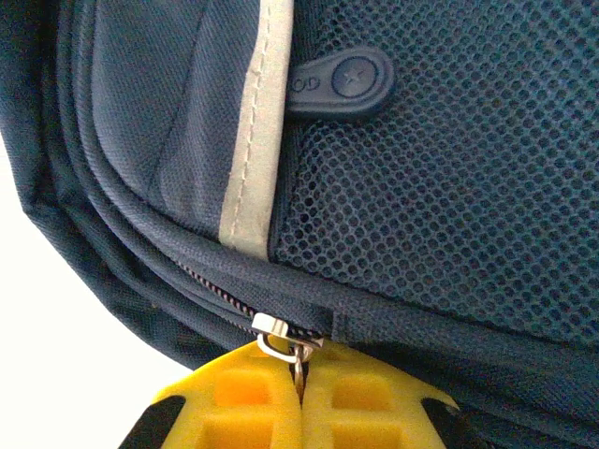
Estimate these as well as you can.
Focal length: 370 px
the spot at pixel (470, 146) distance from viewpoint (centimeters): 6.6
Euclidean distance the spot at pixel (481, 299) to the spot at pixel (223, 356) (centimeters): 5.2
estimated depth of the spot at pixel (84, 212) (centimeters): 10.4
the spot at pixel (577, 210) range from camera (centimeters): 6.1
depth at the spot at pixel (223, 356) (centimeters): 7.8
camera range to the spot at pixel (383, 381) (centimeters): 7.0
